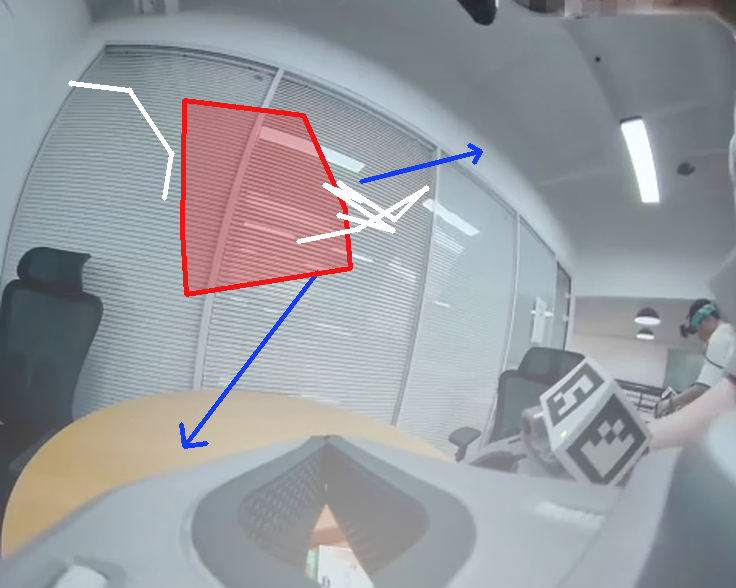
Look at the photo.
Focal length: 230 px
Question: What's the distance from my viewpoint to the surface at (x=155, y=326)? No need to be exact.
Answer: 28 in

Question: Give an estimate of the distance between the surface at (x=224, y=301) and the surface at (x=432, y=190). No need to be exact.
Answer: 55 in

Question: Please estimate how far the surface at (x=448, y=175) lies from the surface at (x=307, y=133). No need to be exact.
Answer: 40 in

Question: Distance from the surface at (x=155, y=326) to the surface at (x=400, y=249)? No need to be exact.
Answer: 50 in

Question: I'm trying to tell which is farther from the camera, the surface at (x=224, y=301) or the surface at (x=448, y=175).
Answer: The surface at (x=448, y=175)

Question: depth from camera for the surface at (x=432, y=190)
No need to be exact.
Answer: 59 in

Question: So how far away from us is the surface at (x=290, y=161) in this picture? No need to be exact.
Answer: 41 in

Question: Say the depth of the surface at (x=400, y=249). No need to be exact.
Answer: 53 in

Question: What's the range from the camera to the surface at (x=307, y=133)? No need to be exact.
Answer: 43 in

